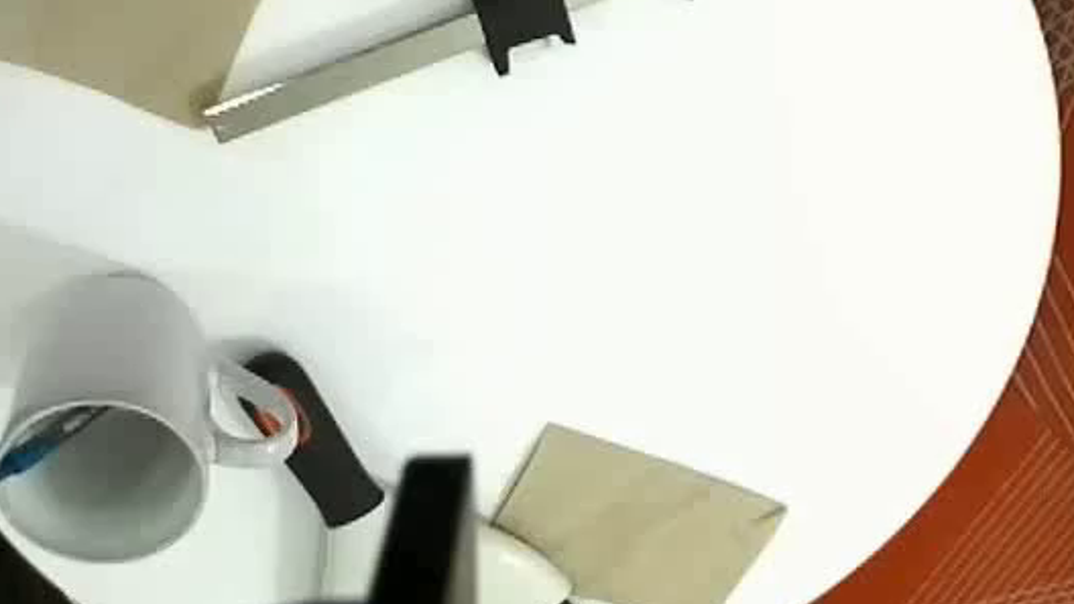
The breadth of the mug at x=114, y=444 is about 12.3 centimetres.
The camera depth at the mug at x=114, y=444 is 71.7 centimetres.
